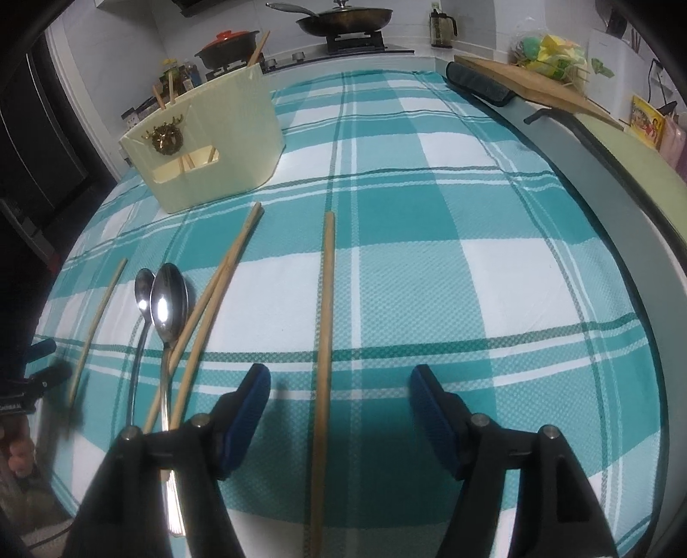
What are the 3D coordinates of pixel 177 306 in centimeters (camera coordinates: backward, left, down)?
(-16.8, 11.9, 0.7)

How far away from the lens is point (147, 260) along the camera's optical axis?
23.1cm

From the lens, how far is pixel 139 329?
0.594ft

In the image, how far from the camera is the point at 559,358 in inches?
4.45

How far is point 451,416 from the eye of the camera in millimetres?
78

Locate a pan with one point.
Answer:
(343, 19)

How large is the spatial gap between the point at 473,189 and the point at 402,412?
0.19 meters

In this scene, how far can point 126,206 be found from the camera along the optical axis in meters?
0.34

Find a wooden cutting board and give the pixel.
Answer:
(533, 81)

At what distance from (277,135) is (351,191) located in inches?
5.58

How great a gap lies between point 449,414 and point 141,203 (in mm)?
478

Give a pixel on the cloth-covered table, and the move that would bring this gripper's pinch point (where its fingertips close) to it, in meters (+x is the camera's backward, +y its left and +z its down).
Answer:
(429, 266), offset (-0.035, -0.058, -0.056)

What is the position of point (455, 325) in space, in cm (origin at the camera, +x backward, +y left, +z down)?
(-14.0, -6.6, 1.6)

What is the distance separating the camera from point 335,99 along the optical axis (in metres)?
0.39

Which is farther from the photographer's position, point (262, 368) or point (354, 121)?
point (354, 121)

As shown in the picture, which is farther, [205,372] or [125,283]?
[125,283]

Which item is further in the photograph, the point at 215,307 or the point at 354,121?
the point at 354,121

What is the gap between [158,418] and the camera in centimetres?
13.7

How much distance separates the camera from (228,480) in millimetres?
113

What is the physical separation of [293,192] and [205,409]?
199mm
